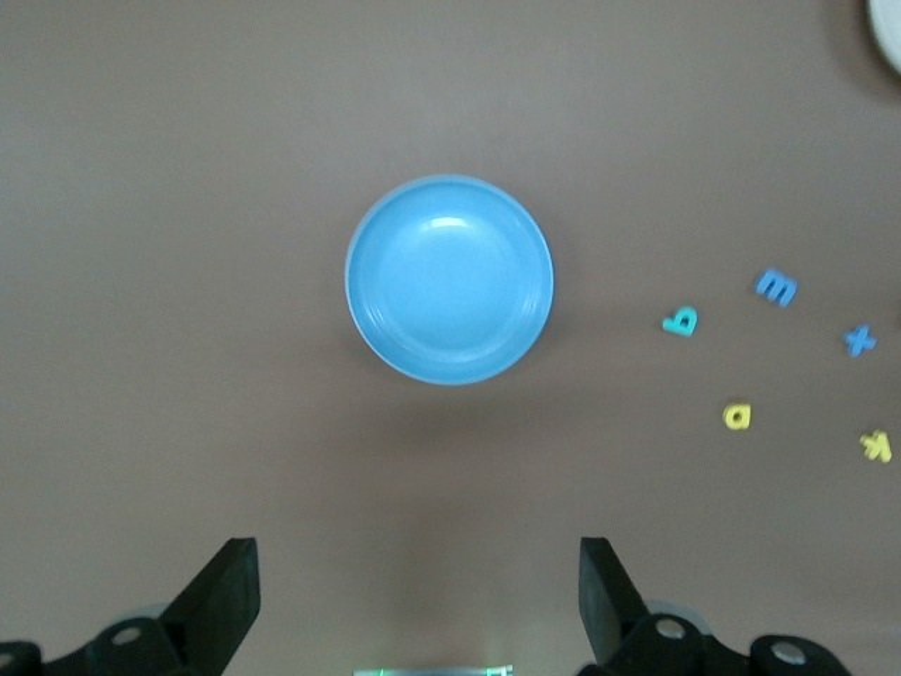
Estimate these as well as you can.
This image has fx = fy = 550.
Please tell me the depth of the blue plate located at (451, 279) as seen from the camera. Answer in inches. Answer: I'd say 21.1 in.
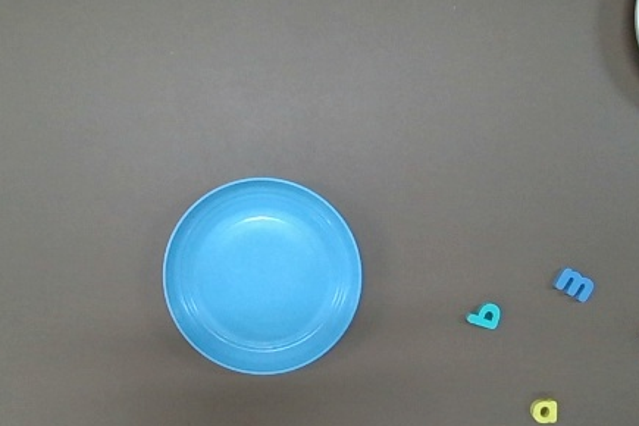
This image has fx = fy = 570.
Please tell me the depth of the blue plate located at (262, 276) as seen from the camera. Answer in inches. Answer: I'd say 23.1 in.
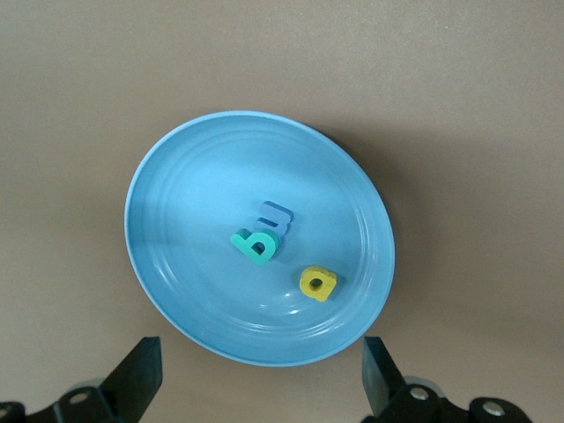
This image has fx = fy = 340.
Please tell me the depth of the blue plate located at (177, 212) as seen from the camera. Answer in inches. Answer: I'd say 10.4 in.
